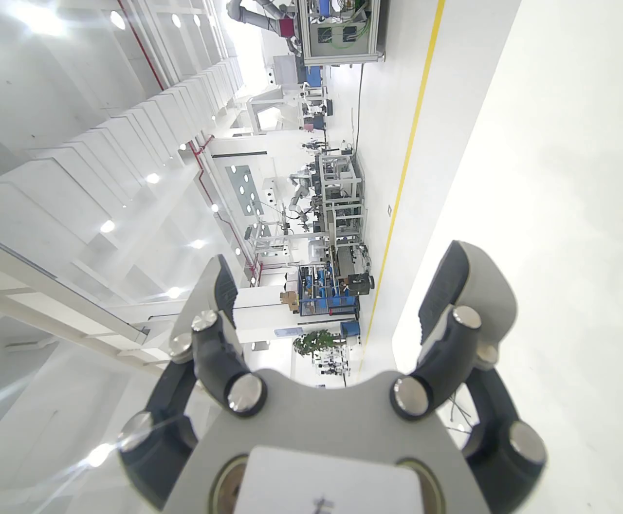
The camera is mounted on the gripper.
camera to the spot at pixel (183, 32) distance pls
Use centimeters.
Approx. 530.7 cm
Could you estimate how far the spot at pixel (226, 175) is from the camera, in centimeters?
Approx. 706.8 cm
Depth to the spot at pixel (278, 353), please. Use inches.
Approx. 287.4 in
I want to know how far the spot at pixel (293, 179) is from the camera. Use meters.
Approx. 4.932 m
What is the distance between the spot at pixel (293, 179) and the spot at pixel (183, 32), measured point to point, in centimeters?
Approx. 463.9 cm
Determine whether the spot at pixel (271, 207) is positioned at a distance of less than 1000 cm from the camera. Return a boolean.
True
